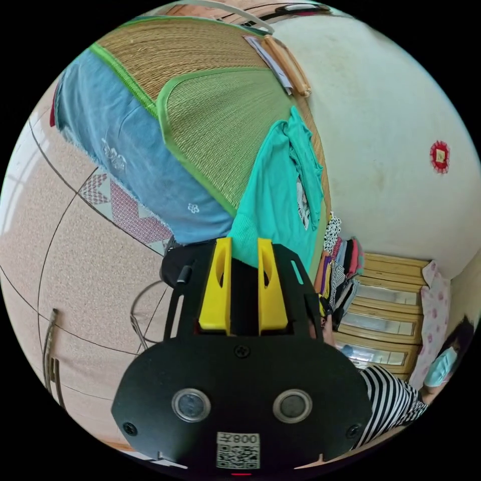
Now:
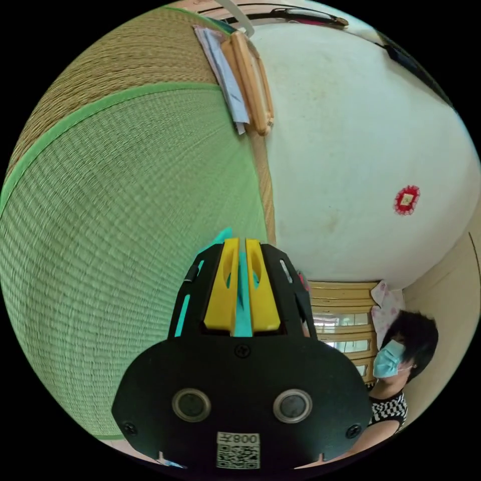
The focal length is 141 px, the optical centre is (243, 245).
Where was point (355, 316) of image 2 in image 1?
[405, 294]
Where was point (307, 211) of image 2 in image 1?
[355, 167]
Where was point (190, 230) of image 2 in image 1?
[260, 119]
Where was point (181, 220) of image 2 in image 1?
[256, 113]
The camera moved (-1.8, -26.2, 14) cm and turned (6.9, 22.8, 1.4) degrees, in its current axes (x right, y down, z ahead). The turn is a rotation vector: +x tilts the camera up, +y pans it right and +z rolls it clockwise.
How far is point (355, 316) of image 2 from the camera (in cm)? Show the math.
In image 1: (405, 294)
Lens distortion: too large to triangulate
Depth ≈ 141.4 cm
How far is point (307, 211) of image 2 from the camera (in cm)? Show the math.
In image 1: (355, 167)
Lens distortion: too large to triangulate
Depth ≈ 106.5 cm
